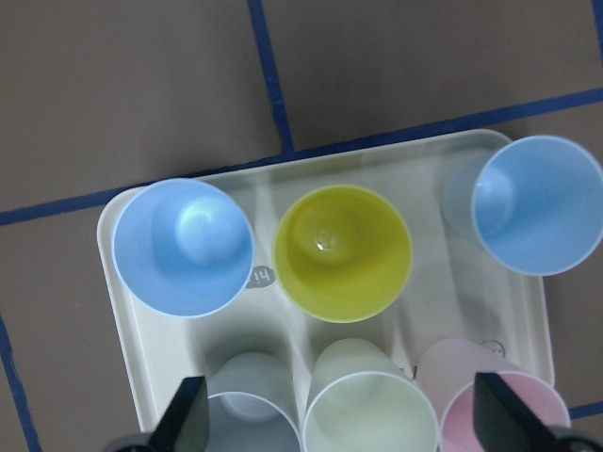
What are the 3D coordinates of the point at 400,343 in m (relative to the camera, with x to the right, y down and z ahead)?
(0.072, 0.085, 0.323)

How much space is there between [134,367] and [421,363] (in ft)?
0.689

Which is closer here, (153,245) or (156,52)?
(153,245)

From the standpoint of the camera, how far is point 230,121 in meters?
0.310

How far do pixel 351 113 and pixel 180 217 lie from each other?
0.141 m

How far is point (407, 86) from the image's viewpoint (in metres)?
0.310

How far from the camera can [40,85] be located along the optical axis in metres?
0.305

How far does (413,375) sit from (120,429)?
0.735ft

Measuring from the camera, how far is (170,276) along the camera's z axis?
27.0 cm

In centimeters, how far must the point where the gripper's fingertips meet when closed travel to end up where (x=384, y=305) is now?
8.3

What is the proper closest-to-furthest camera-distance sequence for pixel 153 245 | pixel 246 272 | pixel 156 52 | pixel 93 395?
pixel 246 272 → pixel 153 245 → pixel 156 52 → pixel 93 395

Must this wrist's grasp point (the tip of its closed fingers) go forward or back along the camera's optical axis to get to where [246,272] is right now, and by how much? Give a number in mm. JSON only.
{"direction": "forward", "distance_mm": 79}

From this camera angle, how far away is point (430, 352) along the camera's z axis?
0.318m

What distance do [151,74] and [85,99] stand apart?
5.0cm

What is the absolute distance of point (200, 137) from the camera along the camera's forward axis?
31.1cm

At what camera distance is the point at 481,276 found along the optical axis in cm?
31.9

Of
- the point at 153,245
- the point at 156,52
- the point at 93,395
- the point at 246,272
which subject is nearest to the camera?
the point at 246,272

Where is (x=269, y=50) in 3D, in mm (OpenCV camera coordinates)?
(-24, -124, 306)

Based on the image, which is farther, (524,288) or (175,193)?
(524,288)

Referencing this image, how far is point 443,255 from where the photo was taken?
0.316m

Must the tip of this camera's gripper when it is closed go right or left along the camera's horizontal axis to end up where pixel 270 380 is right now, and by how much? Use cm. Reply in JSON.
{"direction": "left", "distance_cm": 3.3}

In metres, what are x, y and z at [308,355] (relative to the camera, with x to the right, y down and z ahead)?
(0.003, 0.094, 0.323)

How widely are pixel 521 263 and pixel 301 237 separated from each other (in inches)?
5.42

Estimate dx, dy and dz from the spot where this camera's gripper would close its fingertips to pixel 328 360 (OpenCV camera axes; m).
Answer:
(0.003, 0.029, 0.124)

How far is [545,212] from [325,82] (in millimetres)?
169

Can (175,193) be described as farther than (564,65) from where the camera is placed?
No

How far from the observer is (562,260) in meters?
0.241
